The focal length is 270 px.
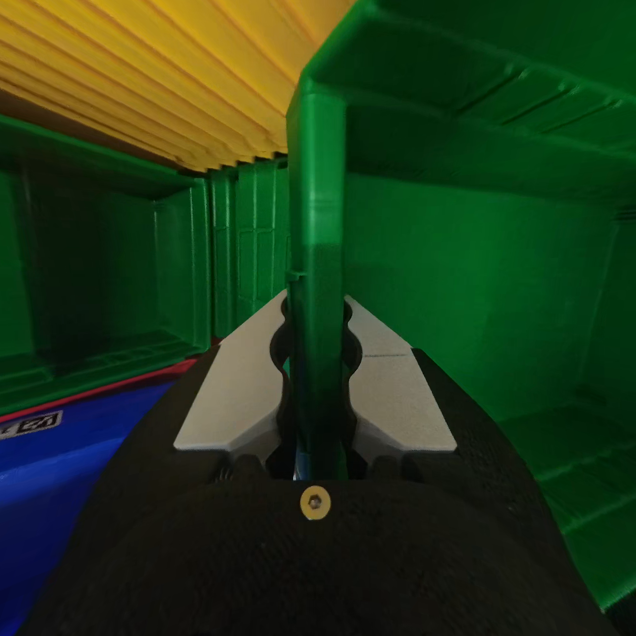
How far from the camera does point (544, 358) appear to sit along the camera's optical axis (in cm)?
24.0

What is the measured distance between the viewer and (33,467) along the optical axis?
0.169m

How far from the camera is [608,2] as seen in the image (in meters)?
0.061

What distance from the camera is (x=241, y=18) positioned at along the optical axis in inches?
4.53

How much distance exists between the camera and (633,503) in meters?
0.169

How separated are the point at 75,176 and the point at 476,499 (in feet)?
1.331

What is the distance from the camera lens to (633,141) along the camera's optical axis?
128 mm

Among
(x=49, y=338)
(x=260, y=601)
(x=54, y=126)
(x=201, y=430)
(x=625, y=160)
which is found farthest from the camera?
(x=49, y=338)

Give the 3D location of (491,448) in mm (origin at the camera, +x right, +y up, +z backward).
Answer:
(41, -31, -63)

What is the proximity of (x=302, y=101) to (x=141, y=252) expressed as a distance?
352 mm

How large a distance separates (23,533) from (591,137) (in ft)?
1.468

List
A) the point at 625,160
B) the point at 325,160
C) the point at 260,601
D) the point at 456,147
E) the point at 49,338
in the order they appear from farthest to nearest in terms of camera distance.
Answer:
1. the point at 49,338
2. the point at 625,160
3. the point at 456,147
4. the point at 325,160
5. the point at 260,601

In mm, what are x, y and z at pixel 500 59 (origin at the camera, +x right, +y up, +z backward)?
(53, 76, -78)

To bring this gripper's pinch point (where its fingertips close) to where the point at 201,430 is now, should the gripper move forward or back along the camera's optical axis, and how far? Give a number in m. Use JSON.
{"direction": "back", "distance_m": 0.086}

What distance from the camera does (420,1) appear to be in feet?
0.200

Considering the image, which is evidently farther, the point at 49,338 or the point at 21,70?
the point at 49,338

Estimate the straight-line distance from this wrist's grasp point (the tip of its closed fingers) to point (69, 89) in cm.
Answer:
21.9

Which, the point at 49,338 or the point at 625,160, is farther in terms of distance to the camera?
the point at 49,338

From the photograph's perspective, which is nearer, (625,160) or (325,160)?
(325,160)

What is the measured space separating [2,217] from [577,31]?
0.407 m

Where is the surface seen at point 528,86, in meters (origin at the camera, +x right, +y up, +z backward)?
(0.070, 0.077, -0.089)

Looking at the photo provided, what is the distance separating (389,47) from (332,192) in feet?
0.129

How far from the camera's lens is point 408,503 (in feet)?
0.164

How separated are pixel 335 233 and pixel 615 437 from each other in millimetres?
298

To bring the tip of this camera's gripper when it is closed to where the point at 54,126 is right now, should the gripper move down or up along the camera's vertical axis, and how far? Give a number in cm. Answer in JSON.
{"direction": "up", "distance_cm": 14.4}

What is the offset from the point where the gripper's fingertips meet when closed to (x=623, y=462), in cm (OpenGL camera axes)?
(22.7, -12.0, -4.4)

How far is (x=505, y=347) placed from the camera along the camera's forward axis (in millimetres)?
222
